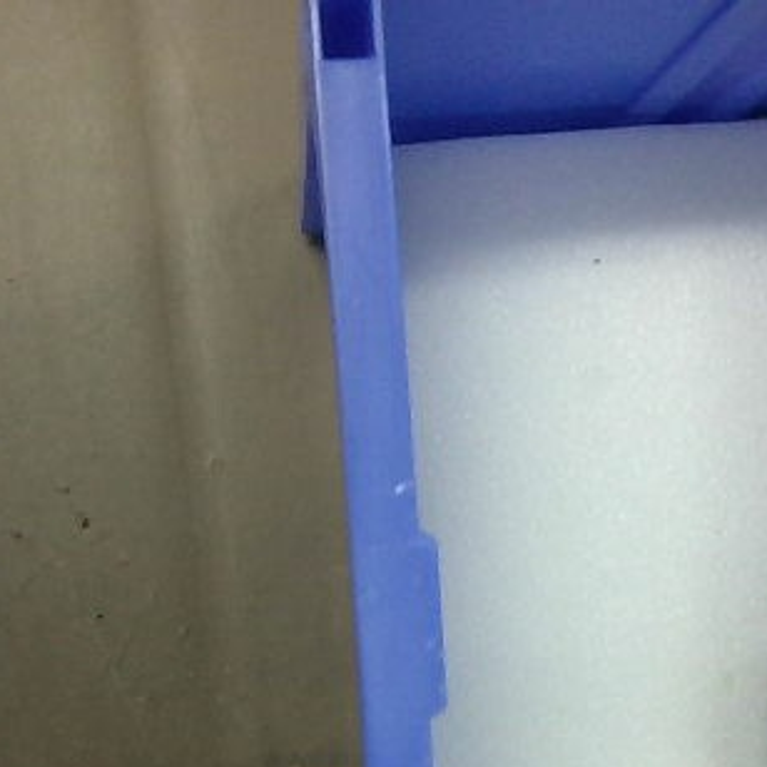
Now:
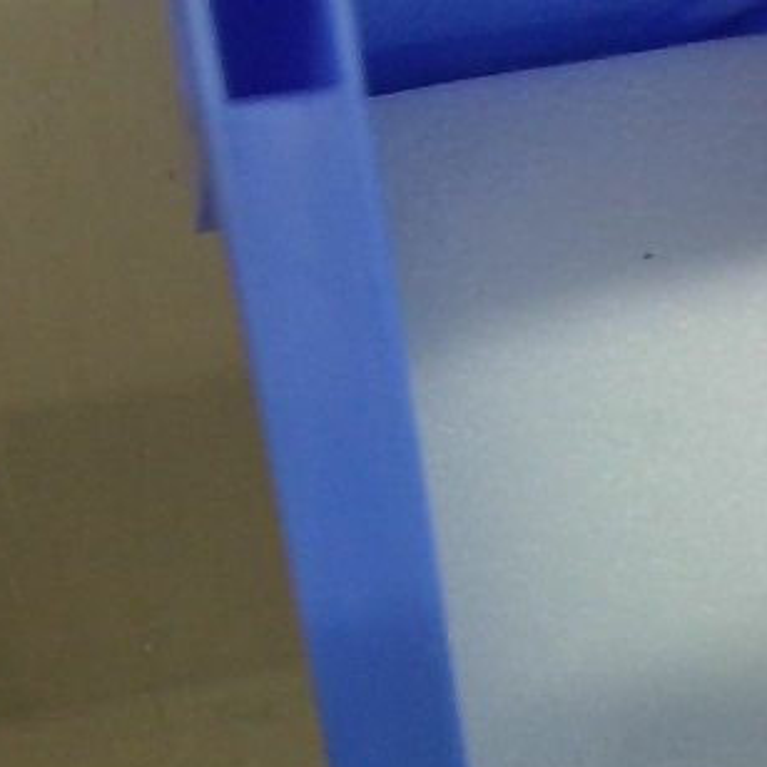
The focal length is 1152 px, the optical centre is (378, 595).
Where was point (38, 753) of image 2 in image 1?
out of view
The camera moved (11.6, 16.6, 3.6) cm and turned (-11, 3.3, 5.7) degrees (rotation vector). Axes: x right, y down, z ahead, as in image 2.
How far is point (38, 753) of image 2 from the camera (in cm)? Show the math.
Match in image 1: out of view, so can't triangulate
Depth by eye ≈ 36.1 cm
